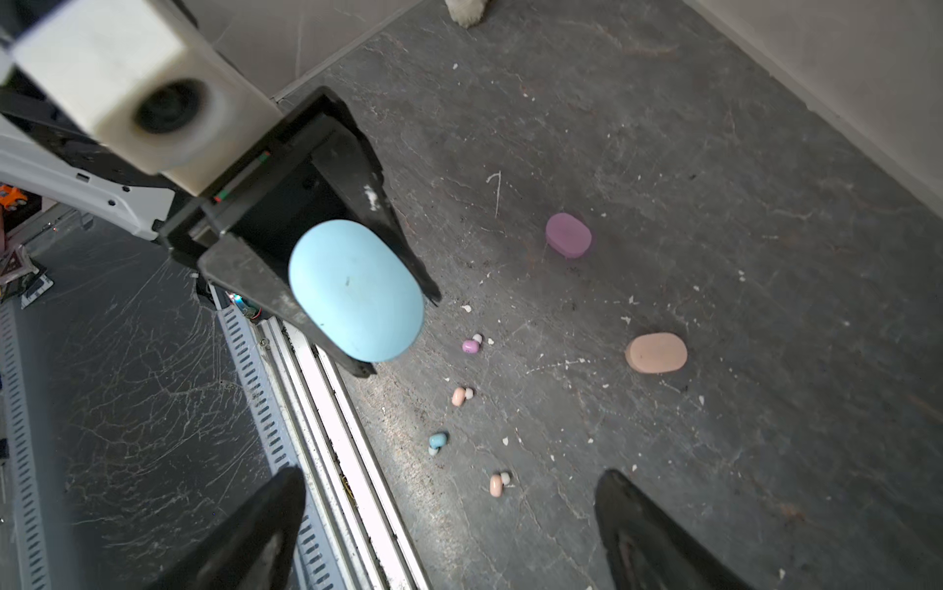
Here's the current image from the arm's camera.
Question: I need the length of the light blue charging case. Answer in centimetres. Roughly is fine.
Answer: 6 centimeters

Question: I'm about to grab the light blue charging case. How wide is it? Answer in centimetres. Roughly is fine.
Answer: 4 centimeters

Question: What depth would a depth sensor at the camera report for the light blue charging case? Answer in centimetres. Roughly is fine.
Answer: 13 centimeters

